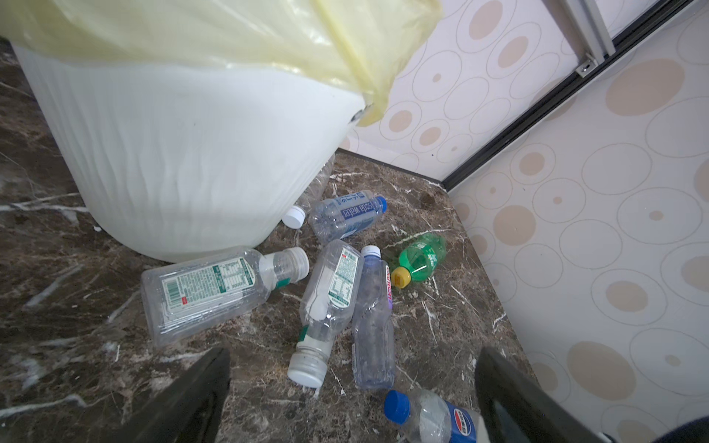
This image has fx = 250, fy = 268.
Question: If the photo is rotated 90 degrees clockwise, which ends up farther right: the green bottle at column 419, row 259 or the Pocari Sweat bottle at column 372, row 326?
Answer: The green bottle.

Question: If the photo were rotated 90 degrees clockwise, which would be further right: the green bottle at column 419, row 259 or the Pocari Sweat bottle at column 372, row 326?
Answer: The green bottle.

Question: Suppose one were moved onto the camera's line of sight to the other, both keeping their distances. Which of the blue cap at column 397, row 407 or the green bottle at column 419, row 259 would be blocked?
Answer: The green bottle.

